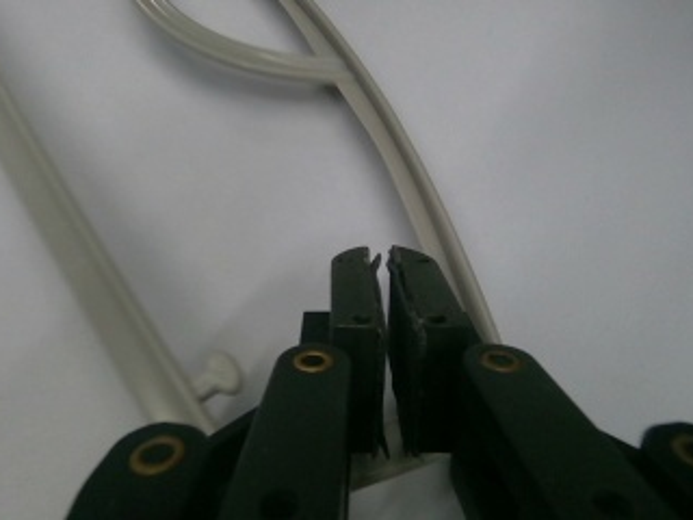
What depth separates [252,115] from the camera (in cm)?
14.1

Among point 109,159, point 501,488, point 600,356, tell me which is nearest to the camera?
point 501,488

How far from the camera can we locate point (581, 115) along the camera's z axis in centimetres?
14.0

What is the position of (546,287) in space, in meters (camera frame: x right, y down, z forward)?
(0.051, 0.007, 0.121)

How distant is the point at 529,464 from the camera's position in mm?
52

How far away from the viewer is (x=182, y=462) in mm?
56

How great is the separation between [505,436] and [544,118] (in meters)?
0.111

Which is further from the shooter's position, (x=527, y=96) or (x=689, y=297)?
(x=527, y=96)

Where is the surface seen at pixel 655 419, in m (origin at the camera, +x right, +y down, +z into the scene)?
(0.070, 0.036, 0.108)

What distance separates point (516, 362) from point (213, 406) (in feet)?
0.190

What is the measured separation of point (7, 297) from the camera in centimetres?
11.9

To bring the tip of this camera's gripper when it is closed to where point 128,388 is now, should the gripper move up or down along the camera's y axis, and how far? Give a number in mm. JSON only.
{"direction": "down", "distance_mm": 18}

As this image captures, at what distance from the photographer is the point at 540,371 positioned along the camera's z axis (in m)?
0.069

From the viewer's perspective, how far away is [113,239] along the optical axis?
125 millimetres

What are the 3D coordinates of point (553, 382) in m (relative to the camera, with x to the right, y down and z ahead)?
(0.029, 0.017, 0.067)

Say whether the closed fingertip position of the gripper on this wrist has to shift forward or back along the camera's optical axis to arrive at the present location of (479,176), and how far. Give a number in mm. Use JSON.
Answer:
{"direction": "forward", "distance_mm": 19}

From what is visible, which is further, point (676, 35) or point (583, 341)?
point (676, 35)

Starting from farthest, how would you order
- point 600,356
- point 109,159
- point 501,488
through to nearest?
point 109,159 → point 600,356 → point 501,488

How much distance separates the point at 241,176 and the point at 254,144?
0.038 ft

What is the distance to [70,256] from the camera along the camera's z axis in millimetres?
101

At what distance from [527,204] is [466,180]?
0.057 ft

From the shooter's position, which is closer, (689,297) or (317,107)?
(689,297)

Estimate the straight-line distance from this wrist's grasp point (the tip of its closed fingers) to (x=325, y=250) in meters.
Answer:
0.018

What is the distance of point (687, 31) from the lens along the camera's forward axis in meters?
0.152

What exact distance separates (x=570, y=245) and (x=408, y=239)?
4.6 cm

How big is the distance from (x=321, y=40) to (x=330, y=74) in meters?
0.016

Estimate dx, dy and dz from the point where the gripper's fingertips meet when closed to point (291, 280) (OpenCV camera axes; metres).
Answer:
(-0.020, -0.002, 0.008)
